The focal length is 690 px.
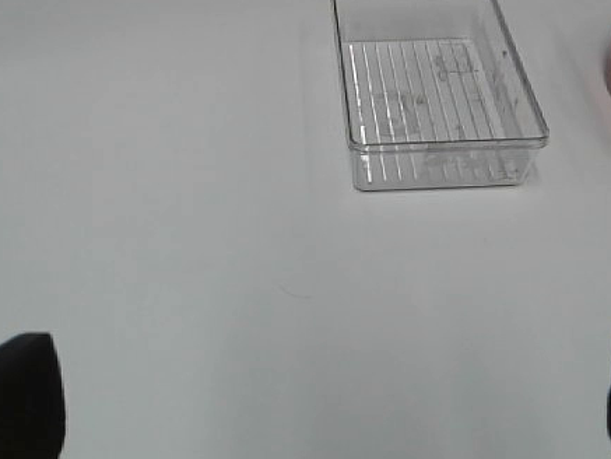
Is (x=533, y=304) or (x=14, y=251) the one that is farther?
(x=14, y=251)

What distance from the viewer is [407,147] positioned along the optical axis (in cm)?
44.3

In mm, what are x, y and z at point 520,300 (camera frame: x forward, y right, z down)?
(421, 132, 43)

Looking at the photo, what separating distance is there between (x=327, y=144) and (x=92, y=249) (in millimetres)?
180

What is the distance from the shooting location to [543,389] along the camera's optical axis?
0.384 m

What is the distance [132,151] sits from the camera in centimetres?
50.5

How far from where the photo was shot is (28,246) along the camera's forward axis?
1.481 ft

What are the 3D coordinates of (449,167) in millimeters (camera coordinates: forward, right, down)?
(468, 99, -43)

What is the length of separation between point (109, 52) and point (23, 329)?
0.263 meters

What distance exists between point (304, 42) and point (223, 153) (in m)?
0.146

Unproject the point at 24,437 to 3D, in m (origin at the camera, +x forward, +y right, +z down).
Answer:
(0.110, -0.043, 0.031)

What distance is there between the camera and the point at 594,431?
1.210ft

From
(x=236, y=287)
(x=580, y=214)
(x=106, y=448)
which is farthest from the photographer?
(x=580, y=214)

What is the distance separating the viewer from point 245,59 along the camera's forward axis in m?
0.572

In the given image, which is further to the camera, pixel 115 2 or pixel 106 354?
pixel 115 2

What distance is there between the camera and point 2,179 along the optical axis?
19.23 inches

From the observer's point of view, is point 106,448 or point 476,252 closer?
point 106,448

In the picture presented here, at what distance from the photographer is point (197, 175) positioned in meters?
0.489

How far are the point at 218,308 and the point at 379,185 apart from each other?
143 millimetres

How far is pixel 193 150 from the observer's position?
1.658ft

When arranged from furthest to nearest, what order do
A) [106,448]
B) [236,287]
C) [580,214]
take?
[580,214], [236,287], [106,448]

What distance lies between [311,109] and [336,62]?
6.3 centimetres

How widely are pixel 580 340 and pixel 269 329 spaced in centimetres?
18.3
